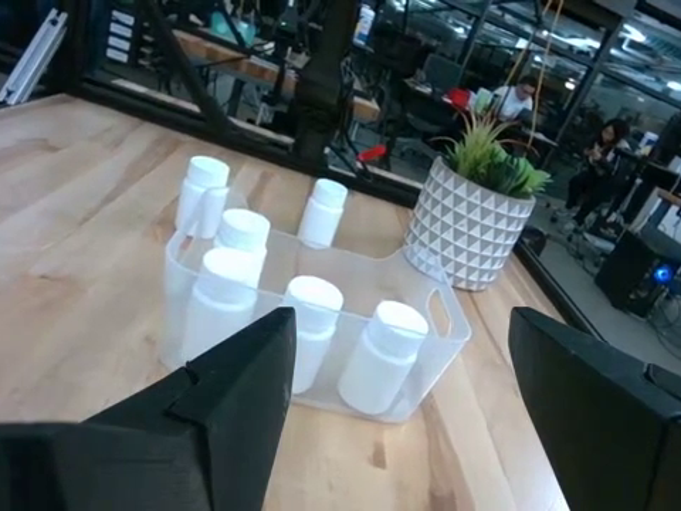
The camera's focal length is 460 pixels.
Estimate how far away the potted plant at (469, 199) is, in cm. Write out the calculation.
True size ≈ 12.3 cm
Opposite edges: (428, 177), (522, 227)
Size in the image = √((522 − 428)² + (227 − 177)²) = 106 px
Distance = focal length × true size / size in the image = 460 × 12.3 / 106 = 53.4 cm
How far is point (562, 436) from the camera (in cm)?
8.9
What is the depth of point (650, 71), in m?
4.293
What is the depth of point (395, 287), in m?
0.412
